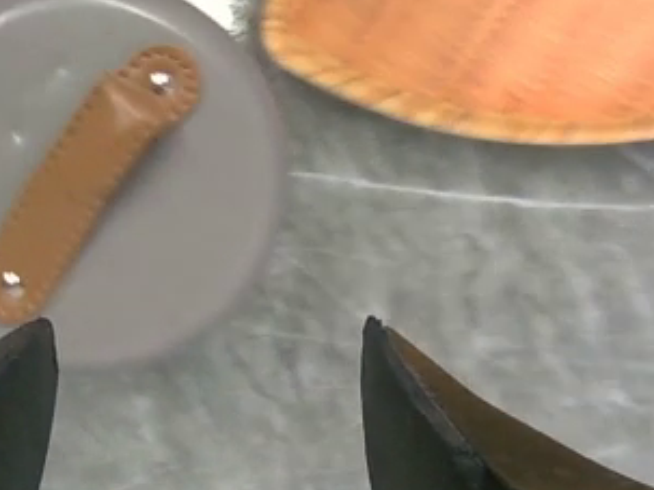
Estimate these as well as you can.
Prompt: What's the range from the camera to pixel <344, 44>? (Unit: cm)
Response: 36.7 centimetres

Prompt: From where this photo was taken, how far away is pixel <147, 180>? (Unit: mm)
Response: 214 millimetres

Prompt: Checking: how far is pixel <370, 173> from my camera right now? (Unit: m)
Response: 0.400 metres

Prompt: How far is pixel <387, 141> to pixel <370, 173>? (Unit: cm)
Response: 1.7 centimetres

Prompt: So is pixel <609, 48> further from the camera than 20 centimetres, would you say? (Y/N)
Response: Y

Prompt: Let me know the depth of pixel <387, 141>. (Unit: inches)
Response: 15.8 inches

